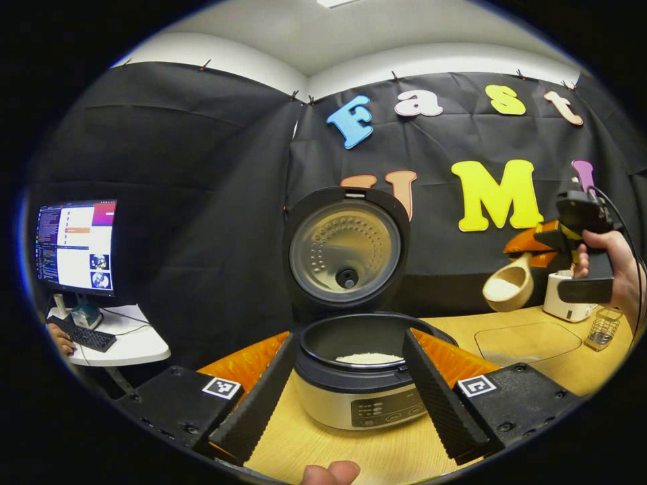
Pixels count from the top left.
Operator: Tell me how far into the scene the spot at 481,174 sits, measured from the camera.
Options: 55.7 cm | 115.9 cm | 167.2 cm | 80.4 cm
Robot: 55.7 cm
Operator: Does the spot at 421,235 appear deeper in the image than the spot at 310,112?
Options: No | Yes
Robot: No
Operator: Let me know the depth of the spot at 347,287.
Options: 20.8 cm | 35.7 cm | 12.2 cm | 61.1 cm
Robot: 35.7 cm
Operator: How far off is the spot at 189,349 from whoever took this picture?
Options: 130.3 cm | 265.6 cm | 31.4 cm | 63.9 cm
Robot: 63.9 cm
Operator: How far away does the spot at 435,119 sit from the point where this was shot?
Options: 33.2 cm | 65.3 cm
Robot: 65.3 cm
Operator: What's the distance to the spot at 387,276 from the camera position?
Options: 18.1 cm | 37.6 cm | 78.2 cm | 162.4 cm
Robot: 37.6 cm
